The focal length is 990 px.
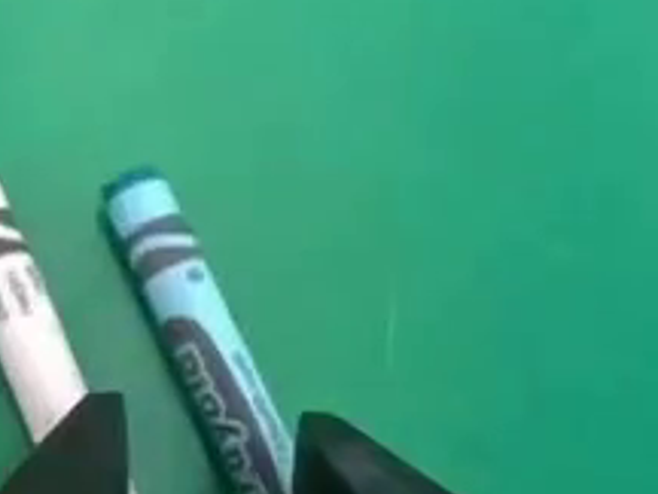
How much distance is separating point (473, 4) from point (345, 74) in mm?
23

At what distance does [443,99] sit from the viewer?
0.141 metres

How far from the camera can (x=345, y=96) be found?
0.449ft

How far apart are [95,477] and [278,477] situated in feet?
0.102

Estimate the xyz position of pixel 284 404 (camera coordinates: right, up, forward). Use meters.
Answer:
(-0.006, -0.019, 0.119)

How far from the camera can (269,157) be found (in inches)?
5.13

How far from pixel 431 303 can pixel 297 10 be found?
44mm

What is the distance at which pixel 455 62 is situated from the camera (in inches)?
5.67

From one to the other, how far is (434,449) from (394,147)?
0.040 m

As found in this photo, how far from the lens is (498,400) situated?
129mm

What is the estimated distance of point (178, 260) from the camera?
114 mm

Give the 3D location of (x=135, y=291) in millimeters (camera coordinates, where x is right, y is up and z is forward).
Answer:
(-23, -5, 117)

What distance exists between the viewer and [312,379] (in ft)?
0.399

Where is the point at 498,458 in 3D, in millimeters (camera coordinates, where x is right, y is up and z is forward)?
(20, -26, 126)

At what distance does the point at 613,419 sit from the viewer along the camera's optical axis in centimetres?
13.3

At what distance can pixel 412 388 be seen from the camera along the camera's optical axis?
0.125m

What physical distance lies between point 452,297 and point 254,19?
0.149ft
